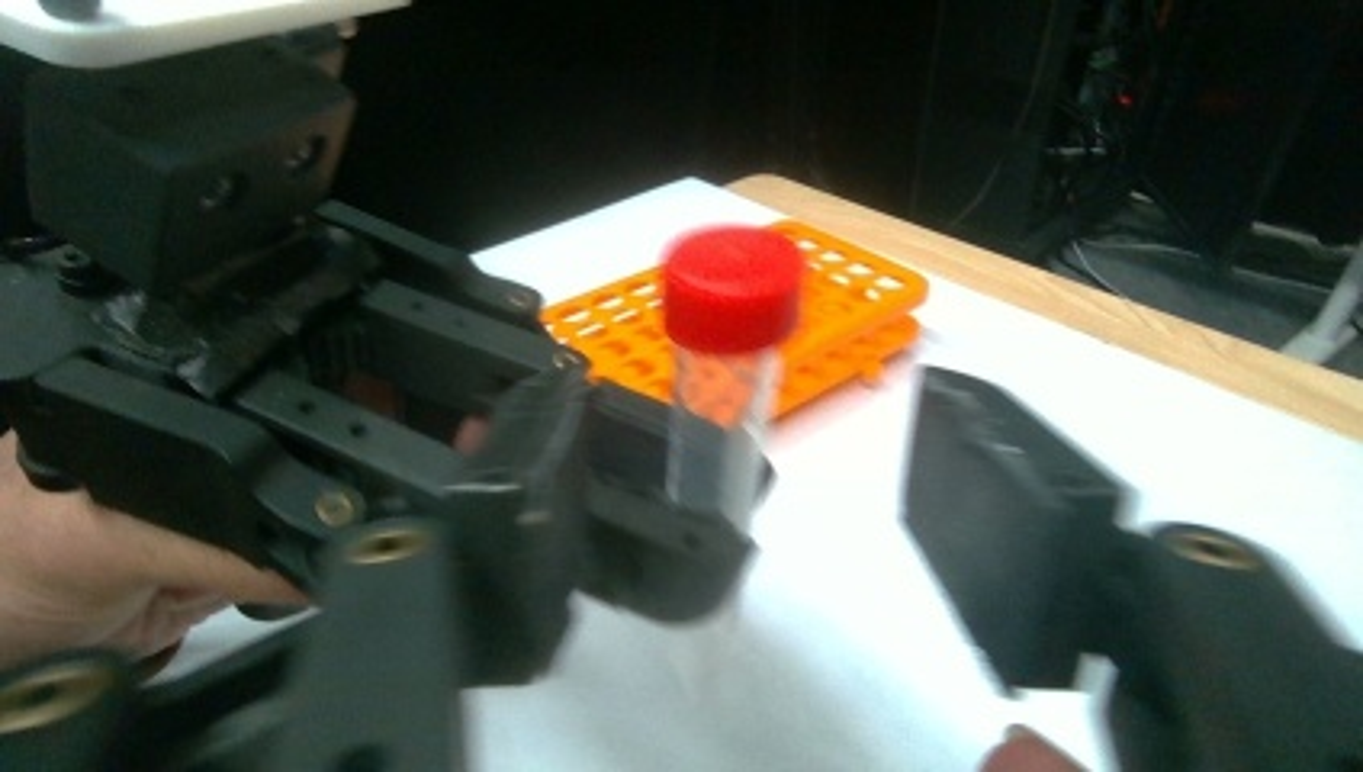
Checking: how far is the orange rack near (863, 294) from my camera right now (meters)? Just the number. 0.395
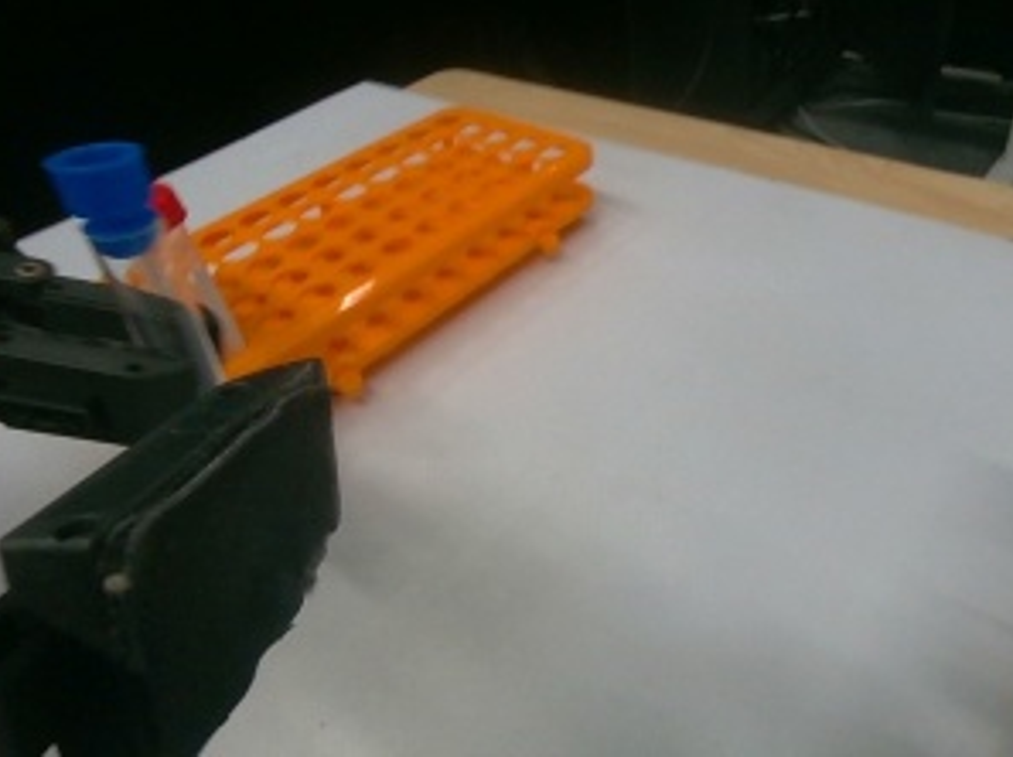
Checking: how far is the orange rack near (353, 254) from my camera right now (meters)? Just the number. 0.349
